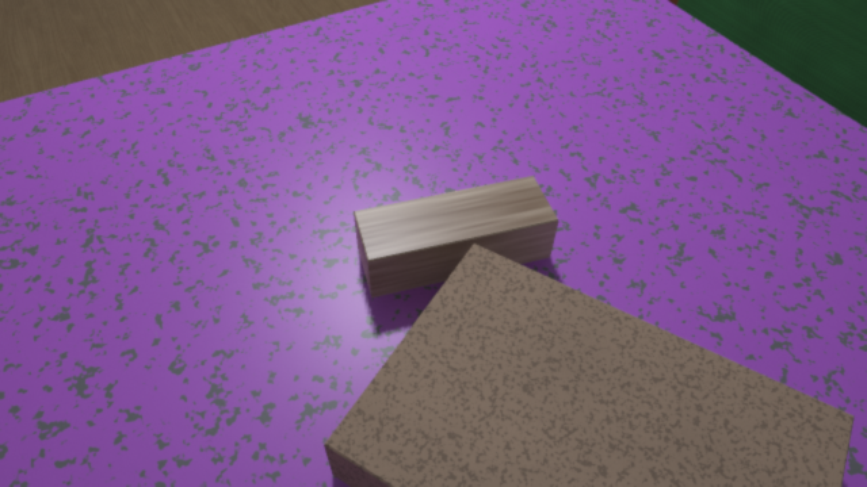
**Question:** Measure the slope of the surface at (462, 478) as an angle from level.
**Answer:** Around 0°

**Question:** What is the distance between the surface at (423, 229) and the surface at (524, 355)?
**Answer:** Around 9 cm

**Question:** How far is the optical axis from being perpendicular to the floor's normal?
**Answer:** Around 49°

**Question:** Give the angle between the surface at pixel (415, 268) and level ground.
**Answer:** Around 90°

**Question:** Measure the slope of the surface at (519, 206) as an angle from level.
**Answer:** Around 0°

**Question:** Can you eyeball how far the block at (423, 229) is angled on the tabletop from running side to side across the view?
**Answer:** Around 16°

